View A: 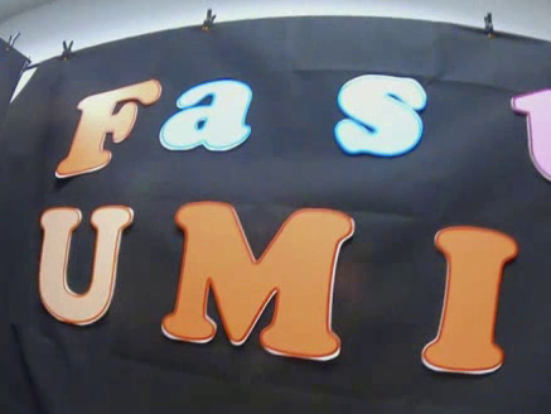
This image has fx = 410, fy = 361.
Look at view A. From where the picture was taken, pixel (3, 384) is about 705 mm away.
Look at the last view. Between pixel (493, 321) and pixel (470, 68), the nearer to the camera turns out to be pixel (493, 321).
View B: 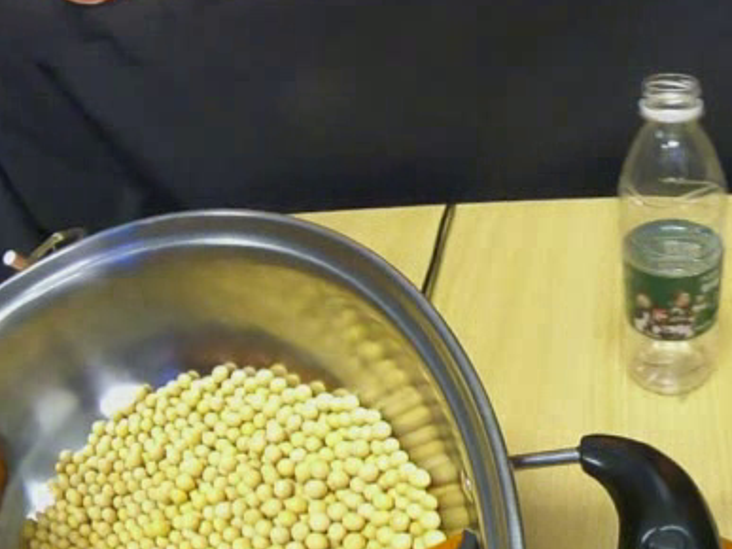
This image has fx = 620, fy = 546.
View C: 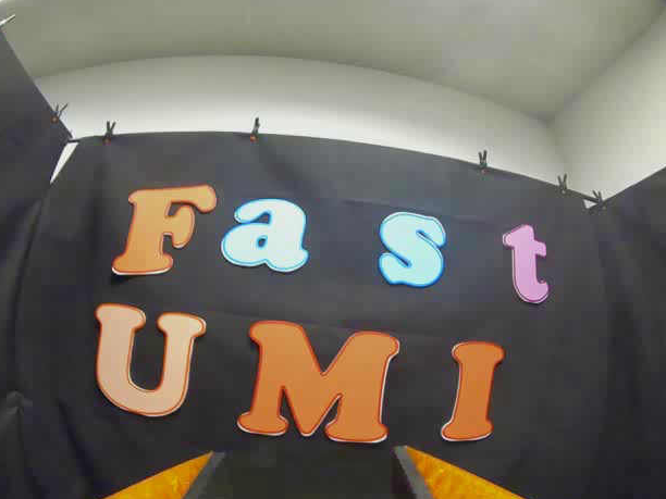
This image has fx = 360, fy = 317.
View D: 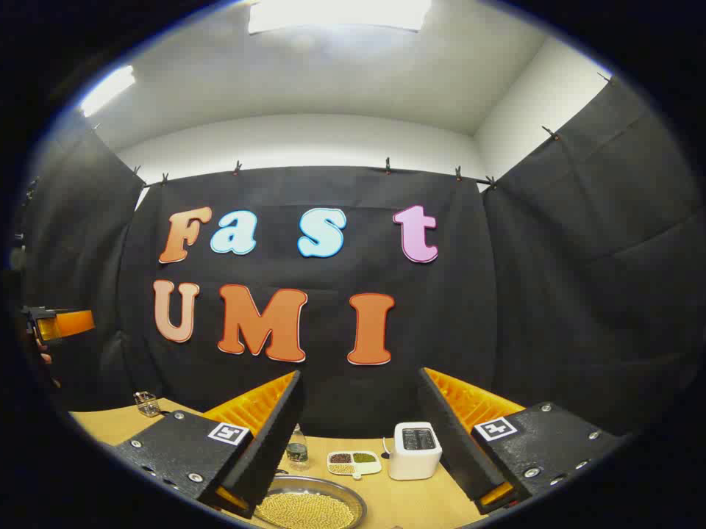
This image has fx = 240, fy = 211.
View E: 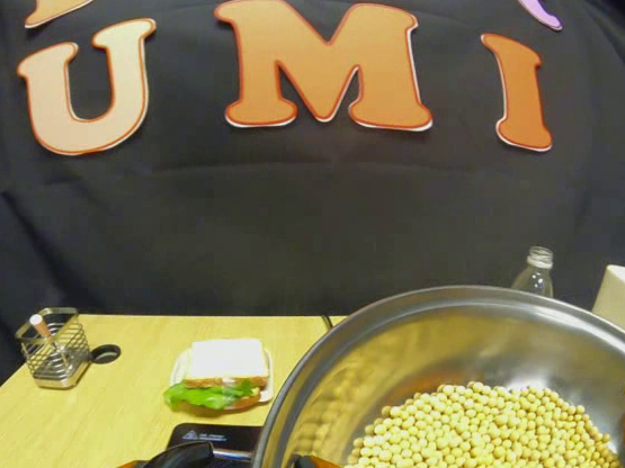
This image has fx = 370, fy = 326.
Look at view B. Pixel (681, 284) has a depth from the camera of 291 mm.
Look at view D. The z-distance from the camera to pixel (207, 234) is 846 mm.
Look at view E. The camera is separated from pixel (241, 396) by 384 mm.
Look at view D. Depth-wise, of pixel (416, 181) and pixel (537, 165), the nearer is pixel (537, 165).
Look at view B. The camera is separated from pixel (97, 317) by 244 mm.
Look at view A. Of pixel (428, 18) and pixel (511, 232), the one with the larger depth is pixel (428, 18).
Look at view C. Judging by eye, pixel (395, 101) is 2172 mm from the camera.
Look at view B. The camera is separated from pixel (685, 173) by 261 mm.
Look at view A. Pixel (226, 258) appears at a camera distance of 767 mm.
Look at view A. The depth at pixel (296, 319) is 711 mm.
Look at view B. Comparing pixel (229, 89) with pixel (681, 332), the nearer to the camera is pixel (681, 332).
